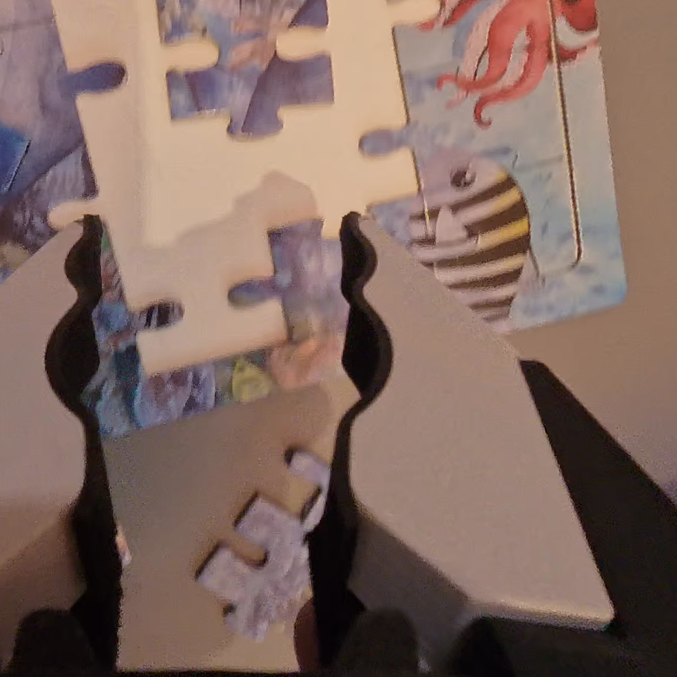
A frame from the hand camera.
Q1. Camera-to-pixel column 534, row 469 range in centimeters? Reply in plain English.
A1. Roughly 8.3 cm.

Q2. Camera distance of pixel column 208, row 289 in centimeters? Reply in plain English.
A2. That's 18.5 cm.

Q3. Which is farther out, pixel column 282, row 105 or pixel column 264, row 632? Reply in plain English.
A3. pixel column 264, row 632

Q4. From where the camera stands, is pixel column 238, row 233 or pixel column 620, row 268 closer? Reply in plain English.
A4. It's pixel column 238, row 233.

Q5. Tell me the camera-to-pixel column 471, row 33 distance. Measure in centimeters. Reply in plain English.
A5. It's about 18.9 cm away.

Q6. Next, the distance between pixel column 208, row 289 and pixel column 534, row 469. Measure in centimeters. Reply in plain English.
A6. That's roughly 12.3 cm.

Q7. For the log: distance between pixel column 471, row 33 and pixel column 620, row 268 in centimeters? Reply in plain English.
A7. About 8.8 cm, straight-line.

